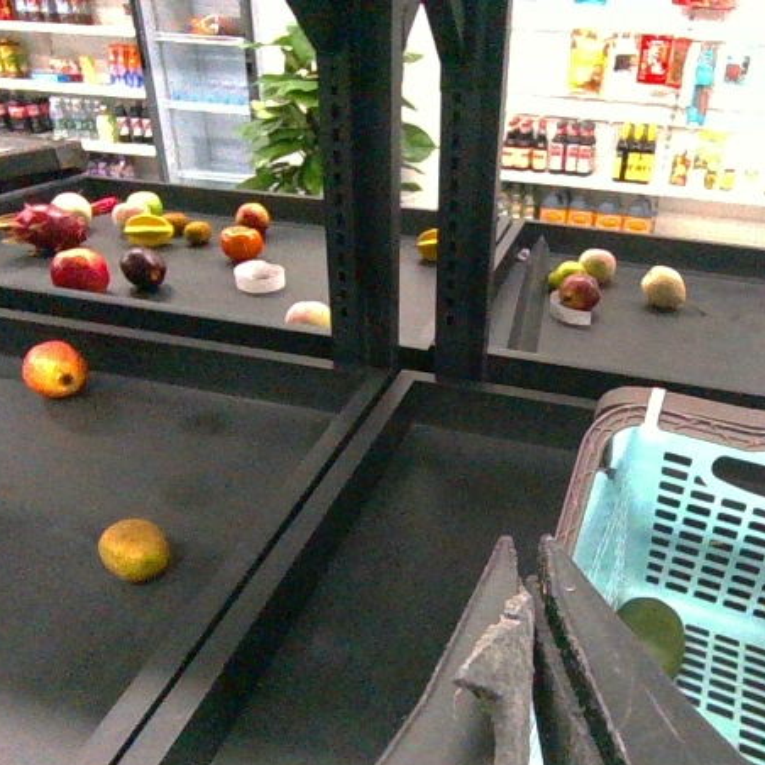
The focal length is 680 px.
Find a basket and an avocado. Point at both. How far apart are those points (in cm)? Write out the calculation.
Basket: pixel (723, 542), depth ≈ 61.0 cm
Avocado: pixel (655, 632), depth ≈ 56.2 cm
Gap in the image plane ≈ 10.0 cm
Depth gap = 61.0 - 56.2 = 4.8 cm
Distance = sqrt(gap in the image plane^2 + depth gap^2) = sqrt(10.0^2 + 4.8^2) = 11.1 cm
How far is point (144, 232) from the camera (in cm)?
151.4
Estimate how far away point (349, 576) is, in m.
0.691
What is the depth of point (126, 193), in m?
1.795
